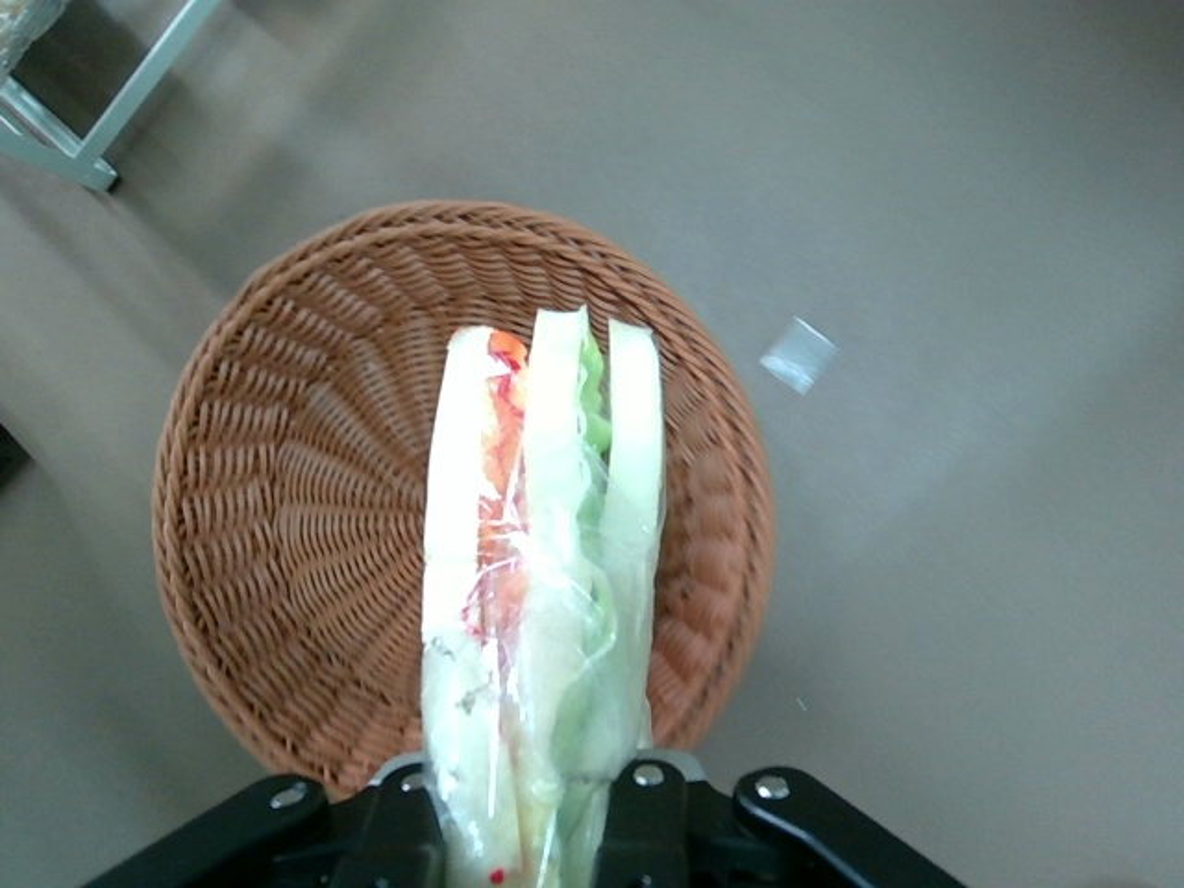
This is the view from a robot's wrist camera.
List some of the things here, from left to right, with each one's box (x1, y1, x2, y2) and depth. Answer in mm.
1. brown wicker basket: [154, 202, 775, 792], 381 mm
2. clear plastic packet: [422, 311, 662, 888], 131 mm

